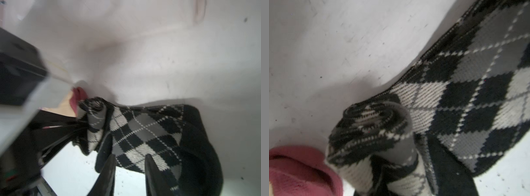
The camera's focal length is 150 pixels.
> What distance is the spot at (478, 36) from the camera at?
It's 8.5 centimetres away.
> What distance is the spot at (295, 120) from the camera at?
It's 9.9 centimetres away.
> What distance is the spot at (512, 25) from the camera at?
It's 8.4 centimetres away.
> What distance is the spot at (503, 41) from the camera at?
It's 8.6 centimetres away.
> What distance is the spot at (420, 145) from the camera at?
It's 9.9 centimetres away.
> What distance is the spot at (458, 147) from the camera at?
It's 10.0 centimetres away.
